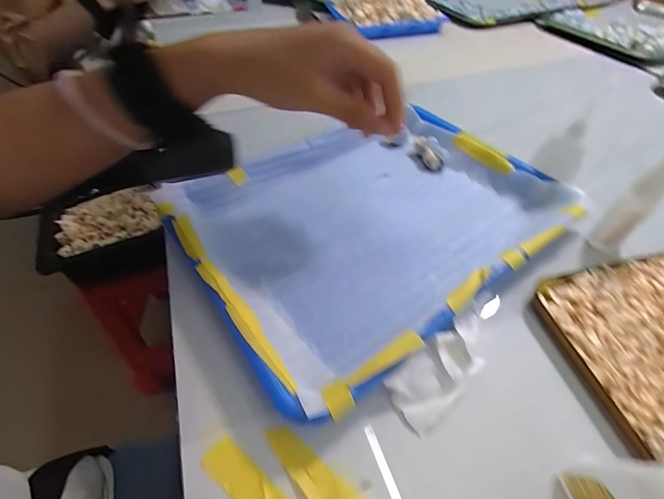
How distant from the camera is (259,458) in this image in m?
0.199

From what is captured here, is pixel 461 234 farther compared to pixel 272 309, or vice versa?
pixel 461 234

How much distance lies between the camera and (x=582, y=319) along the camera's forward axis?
0.806 ft

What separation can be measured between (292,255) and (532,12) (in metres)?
0.827

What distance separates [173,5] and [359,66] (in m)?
0.718

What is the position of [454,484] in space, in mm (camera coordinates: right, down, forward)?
(72, 137, 196)

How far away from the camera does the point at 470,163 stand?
0.379 metres

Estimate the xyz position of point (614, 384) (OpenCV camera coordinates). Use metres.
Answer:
(0.185, 0.088, 0.219)

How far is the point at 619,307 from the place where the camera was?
25.5cm

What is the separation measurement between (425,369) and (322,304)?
0.089 meters

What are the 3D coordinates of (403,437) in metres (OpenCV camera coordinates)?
(0.045, 0.117, 0.209)

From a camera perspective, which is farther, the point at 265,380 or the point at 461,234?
the point at 461,234

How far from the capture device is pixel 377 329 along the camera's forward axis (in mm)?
256

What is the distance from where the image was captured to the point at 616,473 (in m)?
0.162

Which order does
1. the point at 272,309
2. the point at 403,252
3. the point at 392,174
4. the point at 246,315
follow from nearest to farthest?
the point at 246,315
the point at 272,309
the point at 403,252
the point at 392,174

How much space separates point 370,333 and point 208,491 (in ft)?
0.459

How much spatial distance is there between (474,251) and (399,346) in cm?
14.0

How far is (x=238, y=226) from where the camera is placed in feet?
1.059

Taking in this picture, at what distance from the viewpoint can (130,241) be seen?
0.526m

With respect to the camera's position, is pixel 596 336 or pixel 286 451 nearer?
pixel 286 451

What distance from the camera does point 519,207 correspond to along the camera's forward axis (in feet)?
1.131

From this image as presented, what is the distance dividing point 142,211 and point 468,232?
0.513 m

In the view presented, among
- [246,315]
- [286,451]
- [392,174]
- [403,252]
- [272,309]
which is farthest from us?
[392,174]
